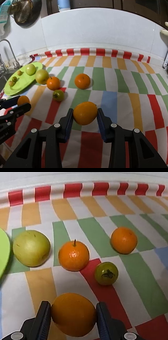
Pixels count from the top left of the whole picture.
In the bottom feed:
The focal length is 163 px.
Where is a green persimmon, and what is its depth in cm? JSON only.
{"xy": [106, 273], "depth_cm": 18.8}
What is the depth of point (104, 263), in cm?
19.6
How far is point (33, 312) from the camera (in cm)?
17.5
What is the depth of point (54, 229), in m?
0.29
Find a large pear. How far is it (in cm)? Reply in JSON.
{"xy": [31, 247], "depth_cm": 19.6}
